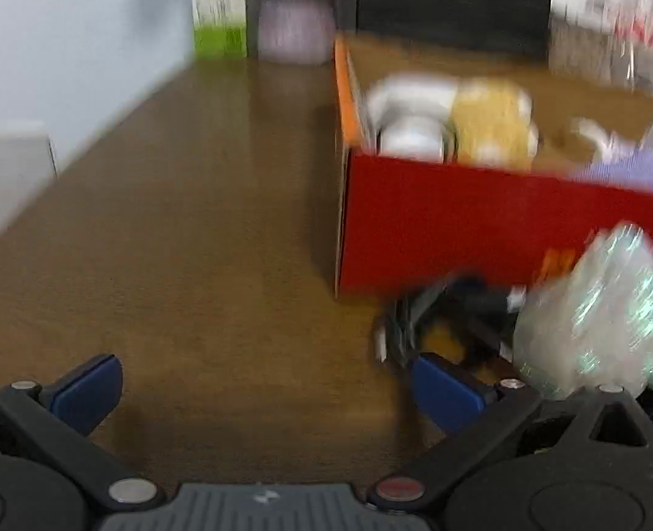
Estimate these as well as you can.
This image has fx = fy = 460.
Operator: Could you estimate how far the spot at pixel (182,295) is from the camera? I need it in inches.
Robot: approx. 8.0 in
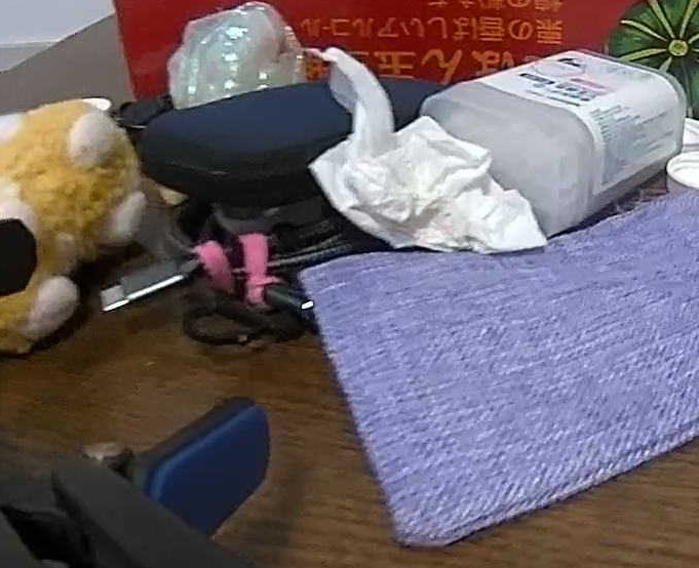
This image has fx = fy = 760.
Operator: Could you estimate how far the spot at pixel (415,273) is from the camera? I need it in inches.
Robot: approx. 8.8 in
